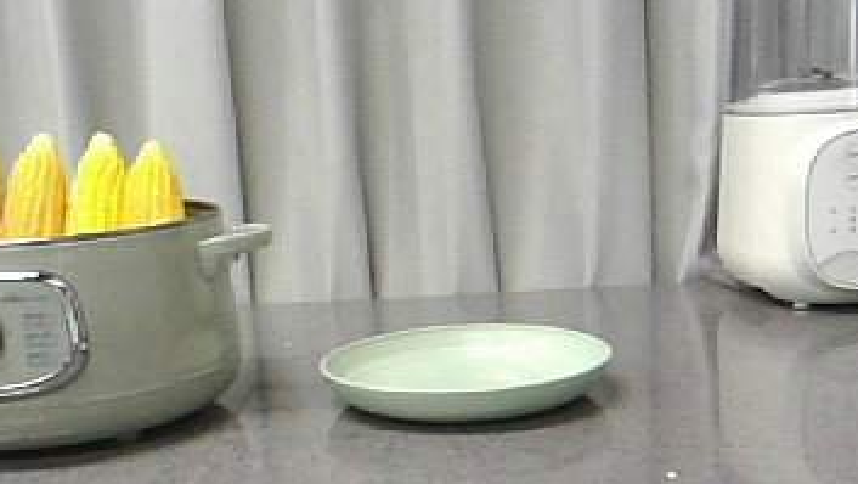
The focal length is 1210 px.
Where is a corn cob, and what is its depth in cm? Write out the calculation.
Location: (35, 195)
Edges: (8, 184), (66, 190)
Span in pixels = √((66 - 8)² + (190 - 184)²) = 58 px
Real span ≈ 4.0 cm
Distance from the camera = focal length × real span / span in pixels = 1210 × 4.0 / 58 = 83.4 cm
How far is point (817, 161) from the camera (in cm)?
96.4
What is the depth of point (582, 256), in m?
1.205
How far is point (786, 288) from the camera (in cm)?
102.1
